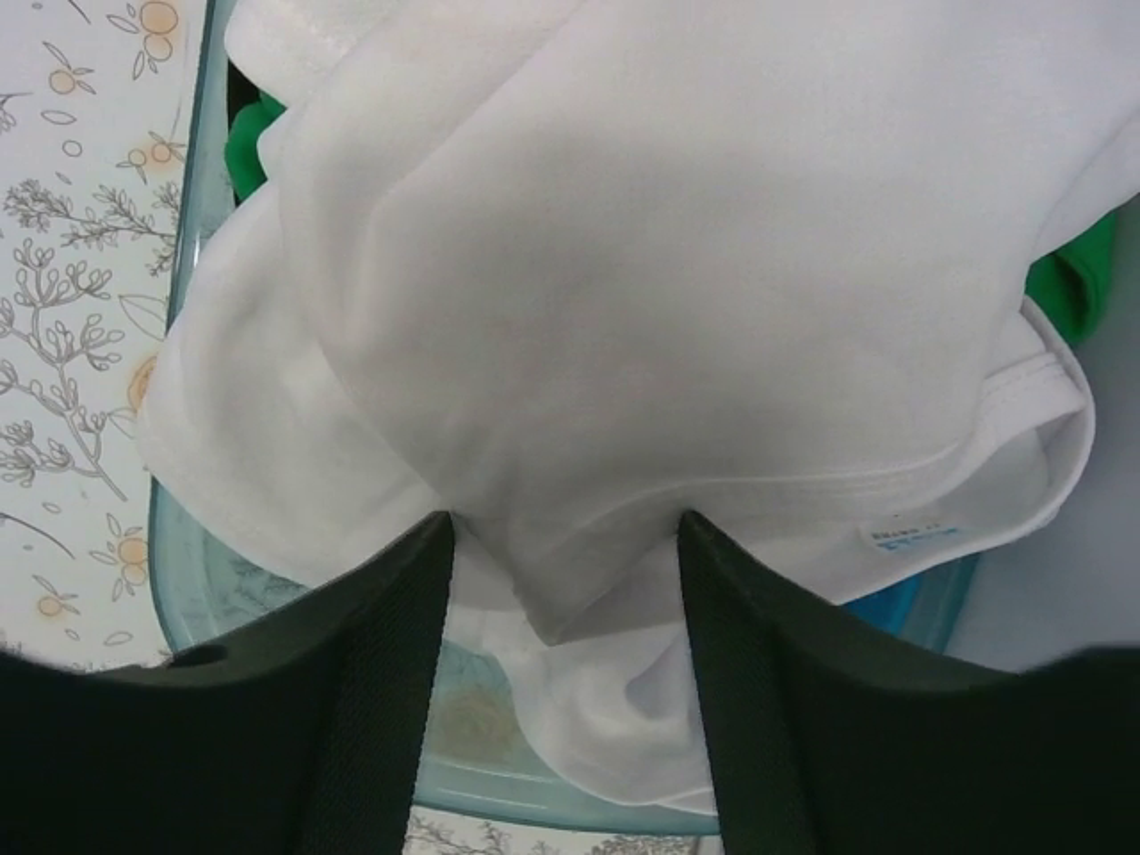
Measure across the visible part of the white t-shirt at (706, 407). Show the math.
Real span ≈ 22.3 cm
Edge pixels: (143, 407), (1094, 407)
Span in pixels = 1094 − 143 = 951 px
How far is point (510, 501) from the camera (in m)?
0.144
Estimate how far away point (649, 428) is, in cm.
13.1
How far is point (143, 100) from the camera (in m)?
0.254
